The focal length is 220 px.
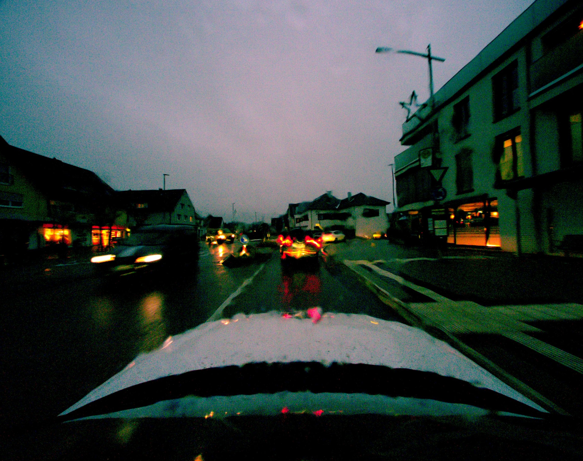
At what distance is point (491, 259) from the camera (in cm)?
815

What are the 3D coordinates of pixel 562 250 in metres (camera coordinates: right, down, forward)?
(10.41, 0.82, 8.49)

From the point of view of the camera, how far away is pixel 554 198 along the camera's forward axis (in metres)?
8.76

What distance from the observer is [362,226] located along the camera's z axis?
48.8 meters

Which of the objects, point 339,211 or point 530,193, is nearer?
point 530,193

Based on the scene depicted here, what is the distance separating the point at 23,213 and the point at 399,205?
36.7 m

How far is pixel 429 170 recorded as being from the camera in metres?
8.58

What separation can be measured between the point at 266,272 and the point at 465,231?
12589mm

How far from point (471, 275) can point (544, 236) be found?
666 centimetres

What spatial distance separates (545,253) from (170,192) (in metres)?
30.9

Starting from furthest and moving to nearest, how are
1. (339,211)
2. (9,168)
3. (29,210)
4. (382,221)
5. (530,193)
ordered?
1. (339,211)
2. (382,221)
3. (29,210)
4. (9,168)
5. (530,193)

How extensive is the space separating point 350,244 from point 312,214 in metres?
35.3

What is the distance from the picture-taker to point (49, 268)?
9012 mm

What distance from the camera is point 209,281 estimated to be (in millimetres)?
6748

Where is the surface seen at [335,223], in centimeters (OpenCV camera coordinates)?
(1026, -148, 5622)

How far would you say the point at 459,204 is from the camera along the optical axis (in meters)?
14.1

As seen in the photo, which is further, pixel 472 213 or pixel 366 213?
pixel 366 213

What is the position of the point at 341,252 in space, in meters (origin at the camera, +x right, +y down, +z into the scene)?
(2.91, 1.48, 13.85)

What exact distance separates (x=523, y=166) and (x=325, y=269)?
33.3 ft

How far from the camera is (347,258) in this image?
10.3 m

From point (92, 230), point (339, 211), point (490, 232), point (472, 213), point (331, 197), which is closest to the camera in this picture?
point (490, 232)

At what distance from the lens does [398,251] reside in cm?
1265

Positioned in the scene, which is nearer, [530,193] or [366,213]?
[530,193]
